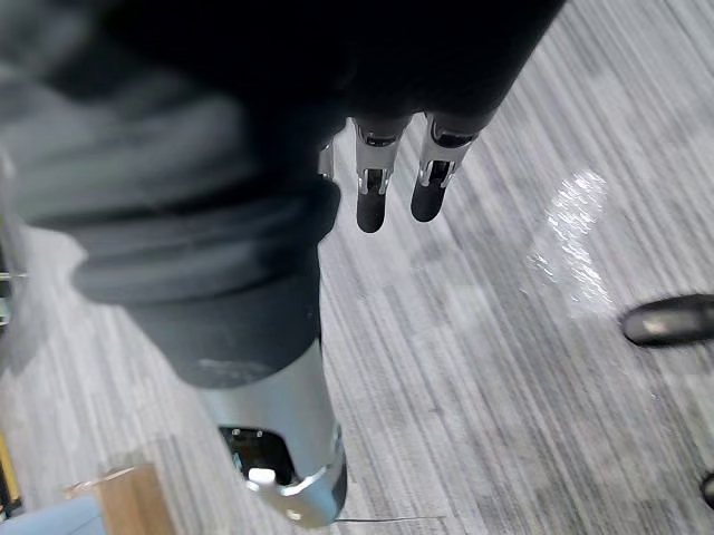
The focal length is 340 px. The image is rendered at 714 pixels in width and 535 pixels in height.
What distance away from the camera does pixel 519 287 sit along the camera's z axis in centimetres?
60.3

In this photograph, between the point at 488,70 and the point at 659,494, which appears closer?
the point at 488,70

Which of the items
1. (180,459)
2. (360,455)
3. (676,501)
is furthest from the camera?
(180,459)

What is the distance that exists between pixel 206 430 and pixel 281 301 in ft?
3.33

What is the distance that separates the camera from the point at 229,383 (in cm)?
8.2

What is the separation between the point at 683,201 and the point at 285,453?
706 mm

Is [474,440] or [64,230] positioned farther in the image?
[474,440]

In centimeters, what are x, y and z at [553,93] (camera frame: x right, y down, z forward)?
(36.0, -32.3, 58.2)

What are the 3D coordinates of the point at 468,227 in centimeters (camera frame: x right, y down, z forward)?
(22.7, -9.7, 62.7)

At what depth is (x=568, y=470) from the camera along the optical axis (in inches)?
22.60

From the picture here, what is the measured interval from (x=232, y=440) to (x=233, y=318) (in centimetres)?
4.9

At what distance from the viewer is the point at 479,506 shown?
0.62 meters

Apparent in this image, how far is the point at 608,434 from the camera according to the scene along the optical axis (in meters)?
0.55

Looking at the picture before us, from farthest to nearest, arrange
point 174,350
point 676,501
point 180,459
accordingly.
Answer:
point 180,459, point 676,501, point 174,350

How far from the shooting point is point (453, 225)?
2.090ft

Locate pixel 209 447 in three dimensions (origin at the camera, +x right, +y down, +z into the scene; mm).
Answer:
(-372, 458, 920)

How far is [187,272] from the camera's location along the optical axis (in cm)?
6.2

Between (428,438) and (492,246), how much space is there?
0.39 m

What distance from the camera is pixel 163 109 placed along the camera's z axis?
4.5 centimetres

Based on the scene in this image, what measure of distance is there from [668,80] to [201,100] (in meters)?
0.79

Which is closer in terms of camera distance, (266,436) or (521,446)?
(266,436)

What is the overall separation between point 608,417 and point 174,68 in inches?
28.68

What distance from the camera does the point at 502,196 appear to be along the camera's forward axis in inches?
23.92
